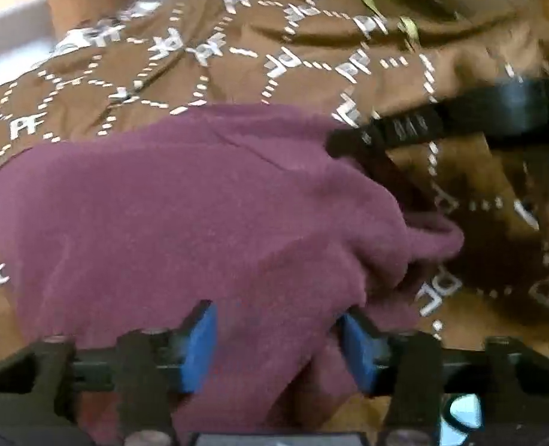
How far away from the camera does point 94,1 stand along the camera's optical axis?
53.4 cm

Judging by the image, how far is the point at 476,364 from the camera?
8.6 centimetres

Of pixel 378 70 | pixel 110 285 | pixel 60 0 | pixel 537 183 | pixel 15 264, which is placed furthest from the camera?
pixel 60 0

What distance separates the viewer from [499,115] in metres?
0.144

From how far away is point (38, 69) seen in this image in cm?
39.9

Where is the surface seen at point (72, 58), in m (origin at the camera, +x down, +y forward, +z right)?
(-0.170, 0.407, -0.212)

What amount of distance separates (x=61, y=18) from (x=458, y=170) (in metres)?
0.540

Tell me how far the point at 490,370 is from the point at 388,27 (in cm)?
36.9

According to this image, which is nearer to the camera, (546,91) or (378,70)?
(546,91)

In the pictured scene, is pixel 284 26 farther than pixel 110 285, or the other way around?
pixel 284 26

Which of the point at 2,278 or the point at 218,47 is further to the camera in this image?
the point at 218,47

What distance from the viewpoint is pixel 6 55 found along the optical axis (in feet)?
1.684

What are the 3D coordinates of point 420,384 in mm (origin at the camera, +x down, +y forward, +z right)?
(31, 78, 28)

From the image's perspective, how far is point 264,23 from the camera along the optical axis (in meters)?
0.402

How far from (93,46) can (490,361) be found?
458 millimetres

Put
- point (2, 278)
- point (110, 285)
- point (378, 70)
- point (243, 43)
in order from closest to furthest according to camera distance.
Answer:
point (110, 285)
point (2, 278)
point (378, 70)
point (243, 43)

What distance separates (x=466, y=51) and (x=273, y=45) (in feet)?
0.600

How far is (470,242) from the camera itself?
0.258m

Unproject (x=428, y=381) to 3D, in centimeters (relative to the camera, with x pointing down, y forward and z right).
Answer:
(3.1, 7.8, 2.9)

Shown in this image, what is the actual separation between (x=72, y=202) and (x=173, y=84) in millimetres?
213

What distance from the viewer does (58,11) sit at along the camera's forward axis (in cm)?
50.9

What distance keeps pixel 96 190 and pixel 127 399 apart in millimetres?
179

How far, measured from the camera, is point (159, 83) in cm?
40.1
